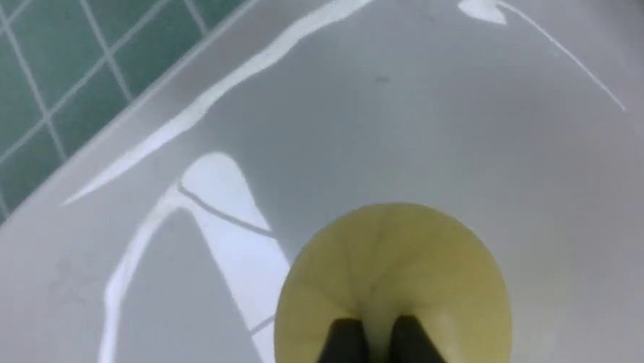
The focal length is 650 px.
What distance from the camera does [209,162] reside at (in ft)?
0.756

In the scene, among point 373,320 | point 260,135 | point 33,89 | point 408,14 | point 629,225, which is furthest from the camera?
point 33,89

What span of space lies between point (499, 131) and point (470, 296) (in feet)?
0.215

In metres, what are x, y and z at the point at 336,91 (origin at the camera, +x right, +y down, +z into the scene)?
(0.005, -0.029, 0.208)

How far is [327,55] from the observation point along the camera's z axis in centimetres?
20.9

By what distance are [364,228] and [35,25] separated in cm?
22.3

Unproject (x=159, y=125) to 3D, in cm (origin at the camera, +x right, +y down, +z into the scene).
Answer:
(-5.6, -1.9, 23.1)

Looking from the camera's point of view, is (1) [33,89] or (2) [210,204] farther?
(1) [33,89]

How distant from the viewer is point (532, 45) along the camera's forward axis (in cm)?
17.2

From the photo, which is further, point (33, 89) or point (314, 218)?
point (33, 89)

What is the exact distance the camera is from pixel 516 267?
17.6 cm

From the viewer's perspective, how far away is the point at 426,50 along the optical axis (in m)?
0.192

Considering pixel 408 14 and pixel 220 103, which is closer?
pixel 408 14

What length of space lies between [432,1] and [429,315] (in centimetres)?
10.3

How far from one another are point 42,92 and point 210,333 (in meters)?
0.135

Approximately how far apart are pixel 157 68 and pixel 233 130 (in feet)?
0.162

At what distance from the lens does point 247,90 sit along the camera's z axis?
22.3 cm

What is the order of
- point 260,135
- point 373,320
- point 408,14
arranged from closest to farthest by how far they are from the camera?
point 373,320 < point 408,14 < point 260,135

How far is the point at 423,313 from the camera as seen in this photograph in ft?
0.396

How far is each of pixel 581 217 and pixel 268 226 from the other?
0.325 feet

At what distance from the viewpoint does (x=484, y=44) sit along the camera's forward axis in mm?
182

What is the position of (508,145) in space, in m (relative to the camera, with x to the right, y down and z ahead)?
(0.051, -0.010, 0.179)

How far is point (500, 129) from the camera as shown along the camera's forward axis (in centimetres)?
18.0
